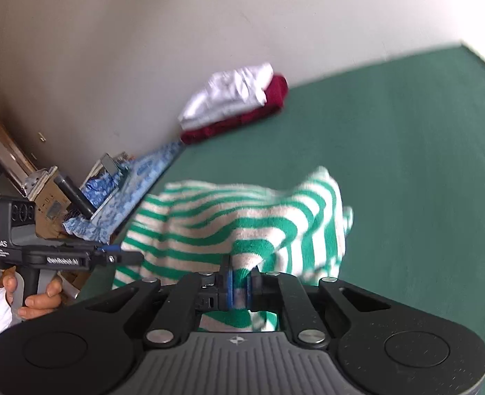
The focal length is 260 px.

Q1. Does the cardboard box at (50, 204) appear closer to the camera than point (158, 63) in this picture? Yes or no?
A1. No.

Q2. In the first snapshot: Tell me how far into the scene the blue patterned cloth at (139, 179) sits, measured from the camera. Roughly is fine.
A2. I'd say 0.78m.

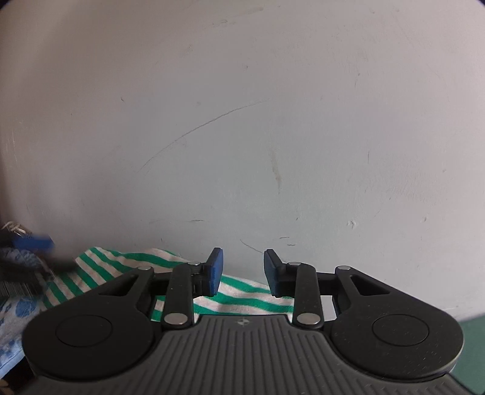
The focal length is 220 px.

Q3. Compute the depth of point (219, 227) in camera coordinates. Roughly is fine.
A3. The camera is 0.25m from point (219, 227).

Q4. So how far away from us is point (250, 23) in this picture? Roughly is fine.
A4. 0.16m or so.

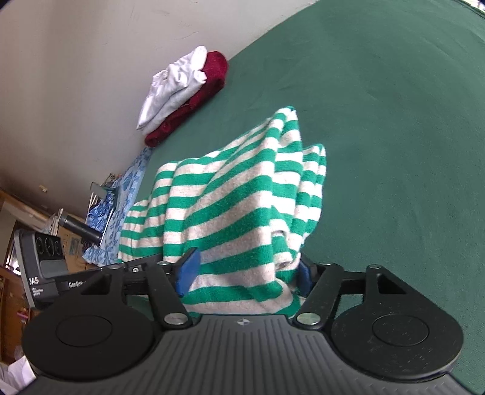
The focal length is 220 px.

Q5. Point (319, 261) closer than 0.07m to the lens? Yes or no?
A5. No.

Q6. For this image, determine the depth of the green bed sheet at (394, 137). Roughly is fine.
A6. The green bed sheet at (394, 137) sits about 0.15m away.

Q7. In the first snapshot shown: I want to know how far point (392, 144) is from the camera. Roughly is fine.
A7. About 0.30m.

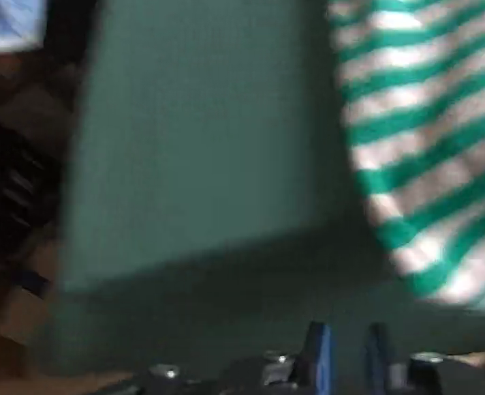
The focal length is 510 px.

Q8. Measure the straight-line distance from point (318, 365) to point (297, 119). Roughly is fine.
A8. About 0.14m apart.

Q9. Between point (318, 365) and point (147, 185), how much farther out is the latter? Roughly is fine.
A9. Roughly 0.15m.

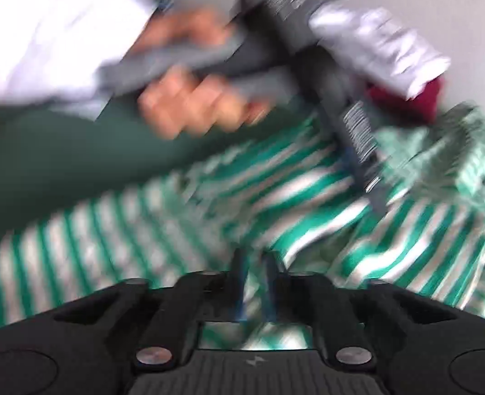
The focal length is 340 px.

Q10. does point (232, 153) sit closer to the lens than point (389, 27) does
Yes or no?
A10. Yes.

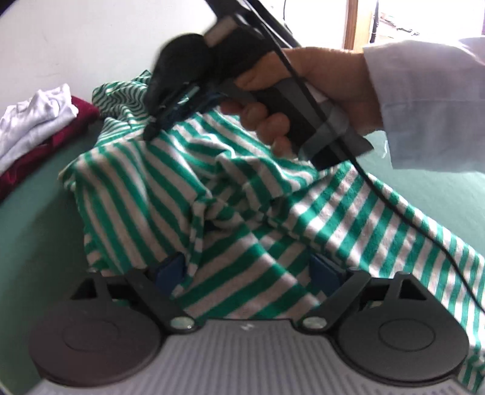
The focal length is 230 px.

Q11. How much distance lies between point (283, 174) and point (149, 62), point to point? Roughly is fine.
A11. Looks like 0.52m.

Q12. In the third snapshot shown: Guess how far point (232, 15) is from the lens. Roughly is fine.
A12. 0.40m.

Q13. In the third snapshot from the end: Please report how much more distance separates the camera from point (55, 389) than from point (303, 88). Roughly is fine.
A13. I'd say 0.85m.

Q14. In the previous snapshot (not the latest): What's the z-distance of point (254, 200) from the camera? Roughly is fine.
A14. The depth is 0.25m.

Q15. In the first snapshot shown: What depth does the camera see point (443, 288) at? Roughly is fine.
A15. About 0.15m.

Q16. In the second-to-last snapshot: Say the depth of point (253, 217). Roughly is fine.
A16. The camera is 0.24m from point (253, 217).

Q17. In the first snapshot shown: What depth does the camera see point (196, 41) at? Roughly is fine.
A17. Looks like 0.62m.

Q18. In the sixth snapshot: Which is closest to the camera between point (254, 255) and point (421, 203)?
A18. Point (254, 255) is the nearer one.

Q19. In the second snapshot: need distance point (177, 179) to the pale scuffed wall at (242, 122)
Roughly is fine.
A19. Roughly 0.10m in a straight line.

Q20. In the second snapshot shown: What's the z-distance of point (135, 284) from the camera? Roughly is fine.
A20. The depth is 0.07m.

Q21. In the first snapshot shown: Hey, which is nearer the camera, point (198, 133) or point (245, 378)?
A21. Point (245, 378) is the nearer one.

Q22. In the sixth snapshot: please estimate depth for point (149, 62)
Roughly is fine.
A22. It's about 0.46m away.

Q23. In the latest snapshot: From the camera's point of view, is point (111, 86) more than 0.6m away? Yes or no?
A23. No.

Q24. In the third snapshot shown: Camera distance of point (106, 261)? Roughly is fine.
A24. Looks like 0.60m.

